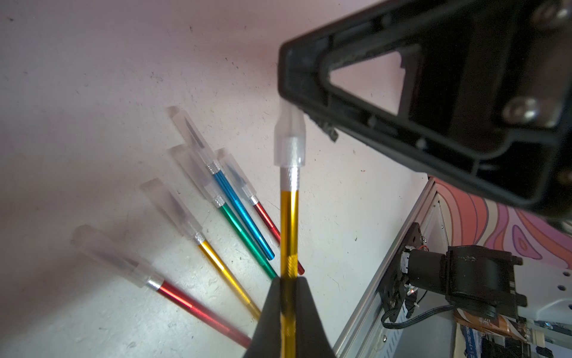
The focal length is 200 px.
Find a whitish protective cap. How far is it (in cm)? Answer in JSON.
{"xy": [191, 164], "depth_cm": 15.0}
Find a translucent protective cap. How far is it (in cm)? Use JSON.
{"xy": [90, 240], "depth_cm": 11.5}
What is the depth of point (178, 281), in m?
0.143
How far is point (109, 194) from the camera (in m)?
0.122
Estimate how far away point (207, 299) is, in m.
0.154
